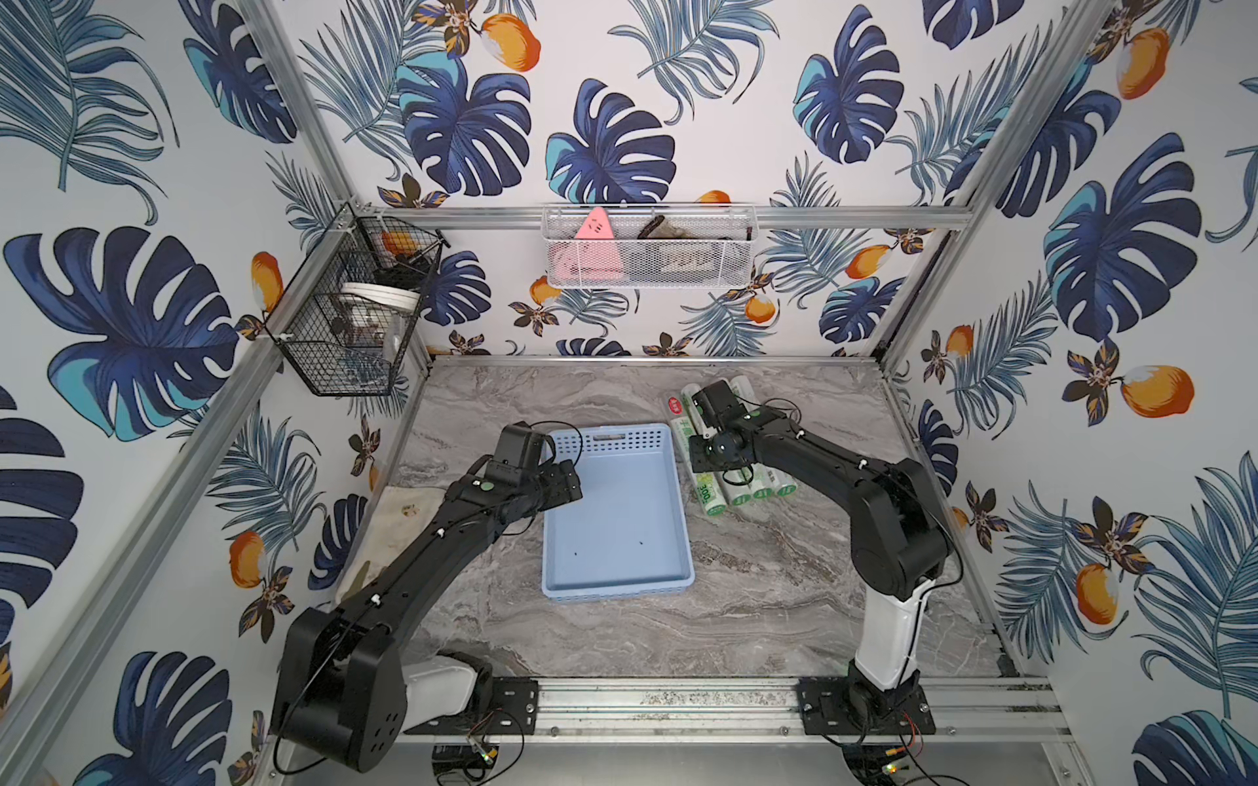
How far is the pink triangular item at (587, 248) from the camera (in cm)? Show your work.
Edges: (587, 215), (587, 281)
True size: about 12.0 cm
Size in pixels = 281 - 215 = 66 px
Focal length: about 490 px
Depth = focal length * true size / size in pixels = 490 * 12.0 / 66 = 89.1 cm
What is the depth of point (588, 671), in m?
0.80
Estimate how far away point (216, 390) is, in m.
0.65
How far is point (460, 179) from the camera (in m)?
0.92
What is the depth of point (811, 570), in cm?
90.4
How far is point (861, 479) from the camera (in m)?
0.54
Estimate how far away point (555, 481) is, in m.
0.77
